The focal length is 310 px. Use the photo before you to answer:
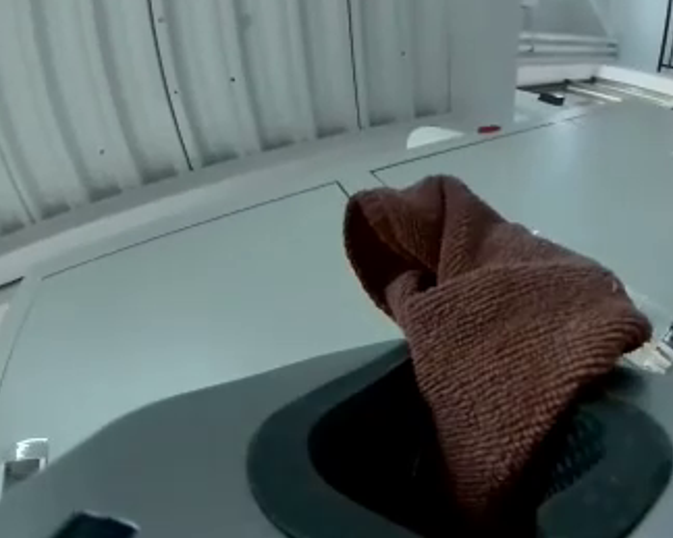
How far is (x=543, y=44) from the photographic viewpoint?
3.24m

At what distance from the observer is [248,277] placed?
193 millimetres

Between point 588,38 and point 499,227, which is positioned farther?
point 588,38

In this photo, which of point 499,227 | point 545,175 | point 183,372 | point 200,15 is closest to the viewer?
point 499,227

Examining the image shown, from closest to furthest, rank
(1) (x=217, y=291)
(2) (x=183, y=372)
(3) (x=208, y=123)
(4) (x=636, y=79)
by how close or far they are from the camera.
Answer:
1. (2) (x=183, y=372)
2. (1) (x=217, y=291)
3. (3) (x=208, y=123)
4. (4) (x=636, y=79)

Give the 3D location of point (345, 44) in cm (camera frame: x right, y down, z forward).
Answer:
(-1.6, -89.3, 108.6)

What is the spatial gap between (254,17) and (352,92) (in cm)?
49.8

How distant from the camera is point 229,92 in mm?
1094

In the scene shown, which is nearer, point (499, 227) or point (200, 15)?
point (499, 227)

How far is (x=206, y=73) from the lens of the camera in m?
1.03

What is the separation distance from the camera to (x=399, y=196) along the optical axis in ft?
0.32

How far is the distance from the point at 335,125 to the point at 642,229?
52.37 inches

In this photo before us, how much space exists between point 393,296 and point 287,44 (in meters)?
1.29

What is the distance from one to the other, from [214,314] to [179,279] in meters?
0.05

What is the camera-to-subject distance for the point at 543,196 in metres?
0.19

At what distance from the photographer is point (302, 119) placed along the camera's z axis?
1.24 meters

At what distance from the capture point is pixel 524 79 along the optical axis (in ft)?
11.17

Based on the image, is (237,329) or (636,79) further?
(636,79)

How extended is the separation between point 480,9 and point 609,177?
125.4 cm

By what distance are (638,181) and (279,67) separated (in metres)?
1.26

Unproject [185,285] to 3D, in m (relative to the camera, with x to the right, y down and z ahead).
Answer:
(-0.091, 0.012, 0.197)

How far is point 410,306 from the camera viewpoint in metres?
0.08

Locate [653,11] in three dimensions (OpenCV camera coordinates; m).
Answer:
(5.130, -4.250, 2.271)
